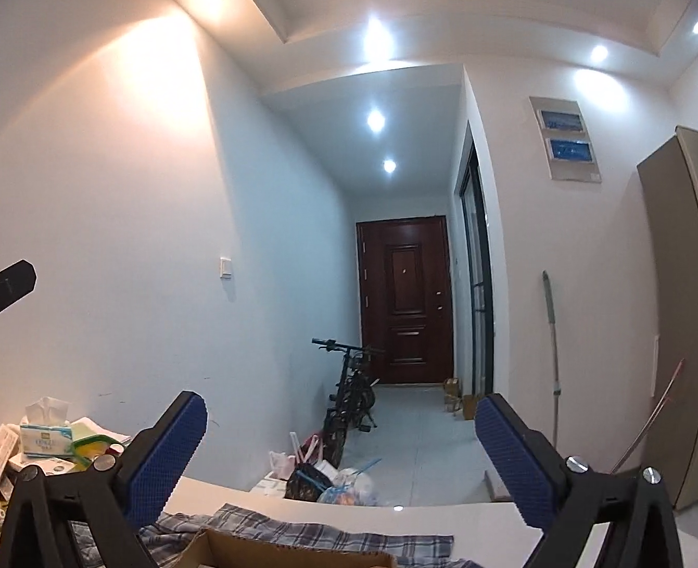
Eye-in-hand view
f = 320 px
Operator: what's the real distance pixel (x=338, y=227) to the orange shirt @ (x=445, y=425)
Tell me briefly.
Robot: I can't tell, because I don't see any orange shirt.
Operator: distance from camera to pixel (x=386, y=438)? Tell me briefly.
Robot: Depth: 239.5 centimeters.
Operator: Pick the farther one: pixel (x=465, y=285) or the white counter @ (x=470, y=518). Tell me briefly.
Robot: Farther: pixel (x=465, y=285)
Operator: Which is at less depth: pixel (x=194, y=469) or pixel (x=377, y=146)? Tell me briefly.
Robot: Should be pixel (x=194, y=469).
